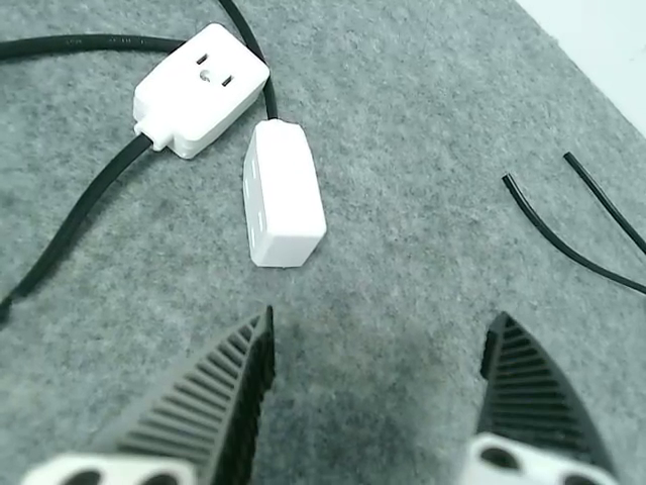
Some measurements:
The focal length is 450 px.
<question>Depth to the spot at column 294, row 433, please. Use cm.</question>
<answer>About 16.0 cm</answer>
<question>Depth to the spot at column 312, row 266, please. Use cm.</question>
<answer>About 18.7 cm</answer>
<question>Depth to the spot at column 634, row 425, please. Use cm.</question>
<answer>About 24.6 cm</answer>
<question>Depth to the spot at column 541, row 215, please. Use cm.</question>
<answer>About 27.5 cm</answer>
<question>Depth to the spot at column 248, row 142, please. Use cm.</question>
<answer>About 19.5 cm</answer>
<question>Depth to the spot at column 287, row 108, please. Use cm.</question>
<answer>About 21.1 cm</answer>
